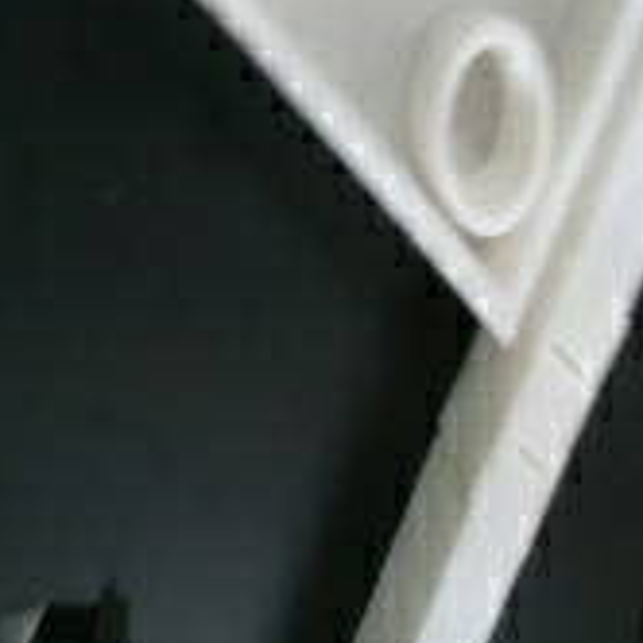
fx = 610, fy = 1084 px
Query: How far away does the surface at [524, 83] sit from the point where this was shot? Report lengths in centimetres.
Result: roughly 16 cm
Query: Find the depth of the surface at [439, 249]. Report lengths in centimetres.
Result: roughly 17 cm
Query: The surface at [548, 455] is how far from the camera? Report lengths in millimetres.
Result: roughly 182 mm
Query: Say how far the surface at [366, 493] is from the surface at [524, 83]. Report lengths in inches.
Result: roughly 4 in
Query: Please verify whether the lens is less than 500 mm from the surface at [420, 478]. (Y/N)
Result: Y
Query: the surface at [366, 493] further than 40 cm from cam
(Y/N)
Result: N
